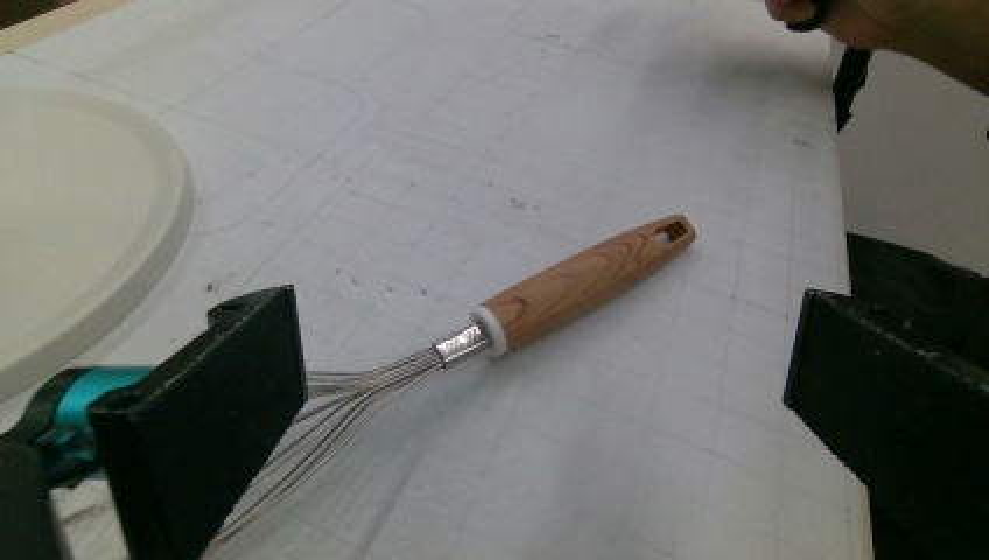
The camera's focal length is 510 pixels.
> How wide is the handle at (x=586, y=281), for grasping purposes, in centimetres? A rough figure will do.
2
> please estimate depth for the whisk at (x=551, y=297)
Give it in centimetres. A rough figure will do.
20
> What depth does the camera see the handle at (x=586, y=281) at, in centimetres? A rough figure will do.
21
